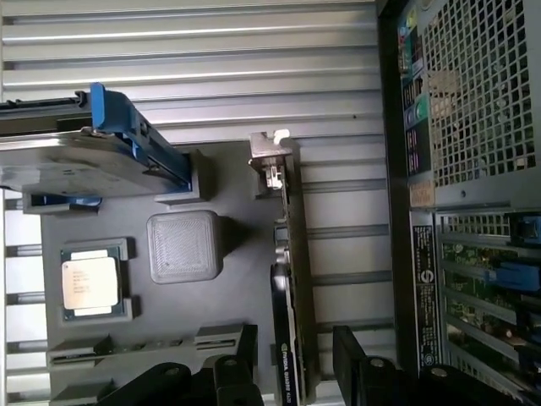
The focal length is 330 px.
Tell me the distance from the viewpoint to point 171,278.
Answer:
About 134 mm
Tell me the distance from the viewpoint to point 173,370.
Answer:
About 94 mm
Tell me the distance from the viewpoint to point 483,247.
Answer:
About 190 mm
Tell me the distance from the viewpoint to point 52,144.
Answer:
About 128 mm
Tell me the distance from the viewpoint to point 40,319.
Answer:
About 274 mm
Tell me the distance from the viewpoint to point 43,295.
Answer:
About 274 mm
